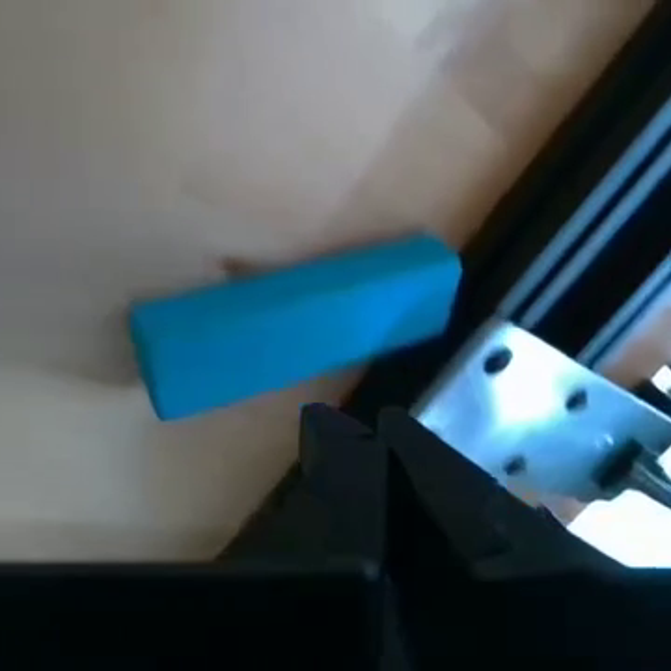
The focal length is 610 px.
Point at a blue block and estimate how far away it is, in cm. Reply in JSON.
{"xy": [239, 338], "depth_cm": 12.7}
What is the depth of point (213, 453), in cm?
16.2
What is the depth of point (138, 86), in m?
0.102
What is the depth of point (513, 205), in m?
0.156
